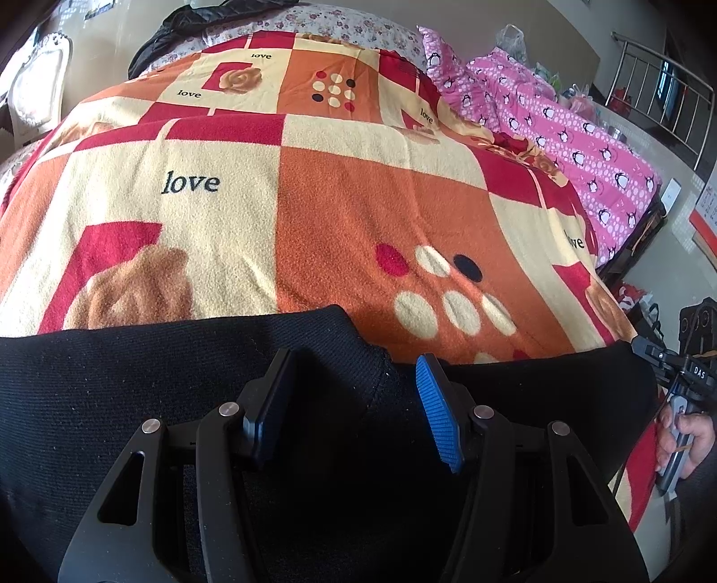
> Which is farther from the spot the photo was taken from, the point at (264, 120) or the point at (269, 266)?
point at (264, 120)
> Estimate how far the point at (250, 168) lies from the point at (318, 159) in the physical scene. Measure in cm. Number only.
6.4
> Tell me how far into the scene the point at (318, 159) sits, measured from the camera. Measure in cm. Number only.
23.3
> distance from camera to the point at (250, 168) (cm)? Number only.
20.8
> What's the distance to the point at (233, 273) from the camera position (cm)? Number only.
16.4
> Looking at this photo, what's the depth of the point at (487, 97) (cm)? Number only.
80.9
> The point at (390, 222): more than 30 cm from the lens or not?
No
